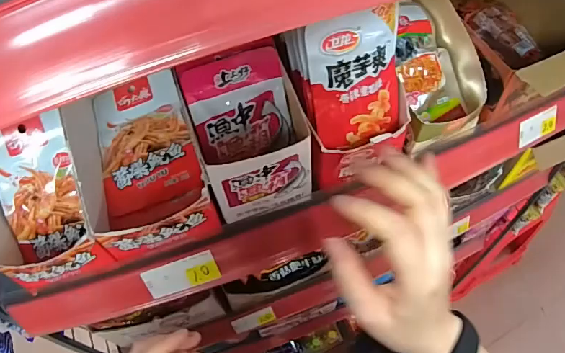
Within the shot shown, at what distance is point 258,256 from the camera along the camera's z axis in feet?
1.174

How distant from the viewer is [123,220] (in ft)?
1.097

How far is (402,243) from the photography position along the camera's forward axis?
239 millimetres

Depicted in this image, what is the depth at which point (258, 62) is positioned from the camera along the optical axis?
29.8 centimetres

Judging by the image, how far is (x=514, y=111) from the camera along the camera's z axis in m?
0.371

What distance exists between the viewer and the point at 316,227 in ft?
1.173

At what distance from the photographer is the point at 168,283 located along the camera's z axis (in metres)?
0.345

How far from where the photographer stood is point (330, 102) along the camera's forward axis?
11.54 inches

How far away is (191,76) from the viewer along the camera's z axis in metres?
0.289
